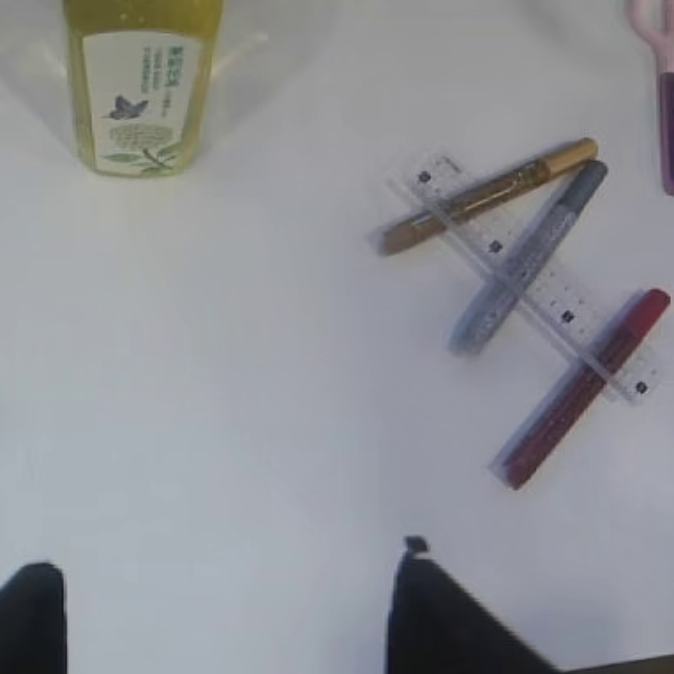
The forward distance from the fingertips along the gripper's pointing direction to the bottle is 24.0 centimetres.
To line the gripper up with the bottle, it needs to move 3.1 centimetres left.
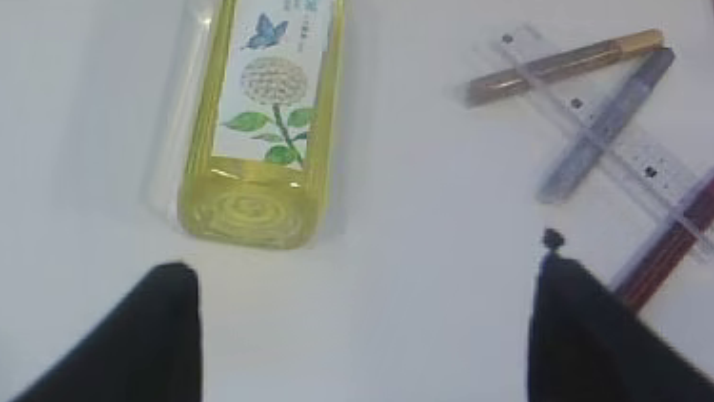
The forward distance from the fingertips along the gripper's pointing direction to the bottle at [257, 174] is 23.0 centimetres.
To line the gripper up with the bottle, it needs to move 4.0 centimetres left.
